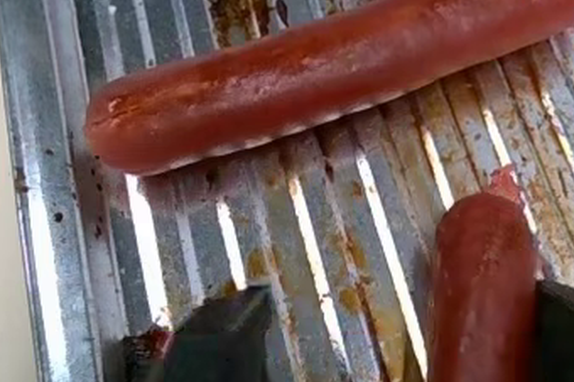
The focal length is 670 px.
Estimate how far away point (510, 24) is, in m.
0.12
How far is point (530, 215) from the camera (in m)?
0.12
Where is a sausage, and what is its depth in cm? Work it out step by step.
Position in the image: (161, 119)
Opposite edges: (338, 15), (367, 105)
Size in pixels = sqrt((367 - 338)**2 + (105 - 15)**2) = 95 px
Real size ~ 1.6 cm
Distance = focal length * real size / size in pixels = 670 * 1.6 / 95 = 11.3 cm
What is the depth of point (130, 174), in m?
0.11
